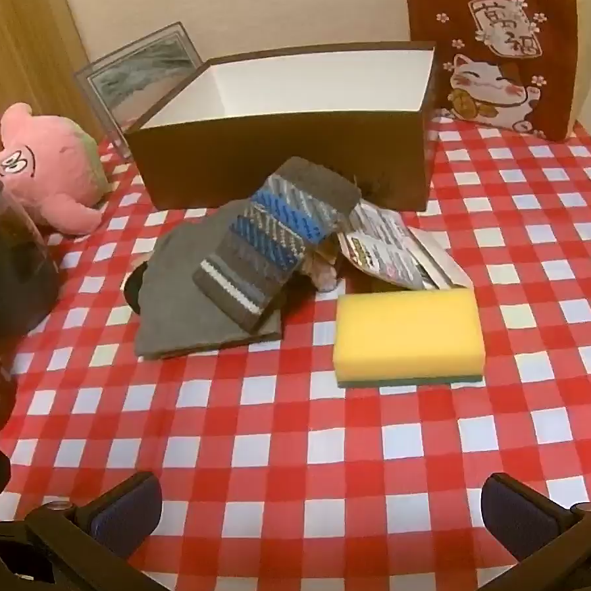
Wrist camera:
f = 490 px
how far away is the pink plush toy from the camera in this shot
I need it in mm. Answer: 522
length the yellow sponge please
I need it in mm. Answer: 108
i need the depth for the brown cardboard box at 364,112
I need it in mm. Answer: 419
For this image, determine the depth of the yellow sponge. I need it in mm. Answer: 352
